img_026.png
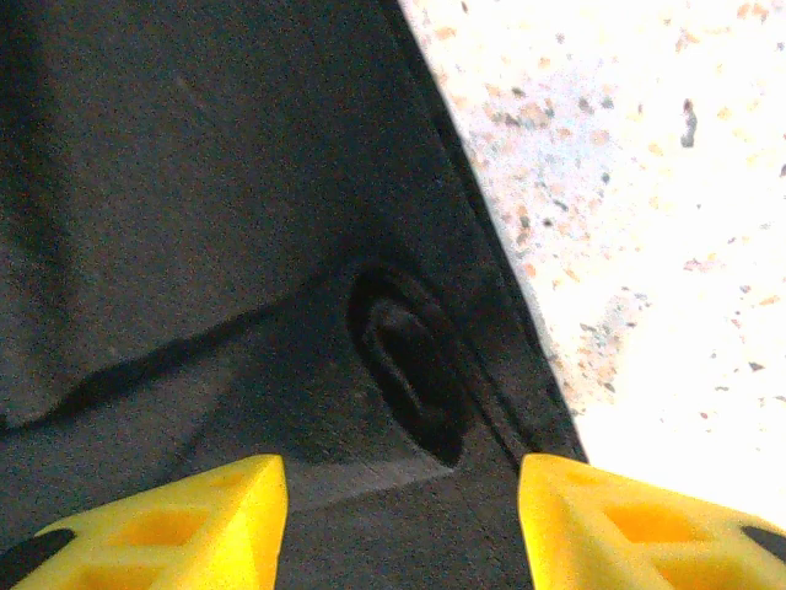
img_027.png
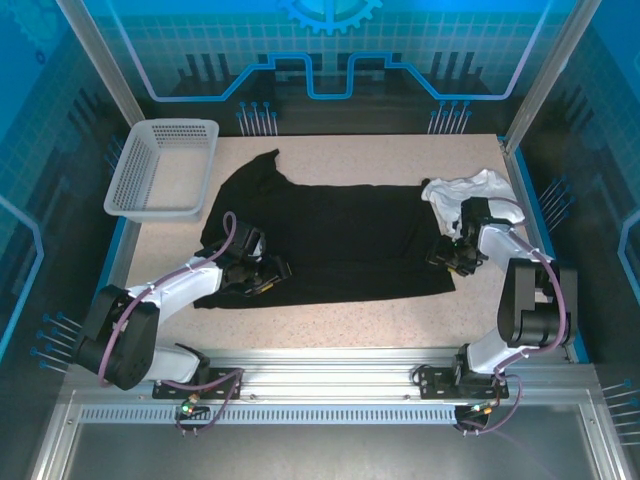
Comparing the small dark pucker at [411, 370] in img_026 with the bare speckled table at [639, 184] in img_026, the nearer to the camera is the bare speckled table.
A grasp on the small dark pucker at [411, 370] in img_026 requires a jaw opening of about 2 centimetres.
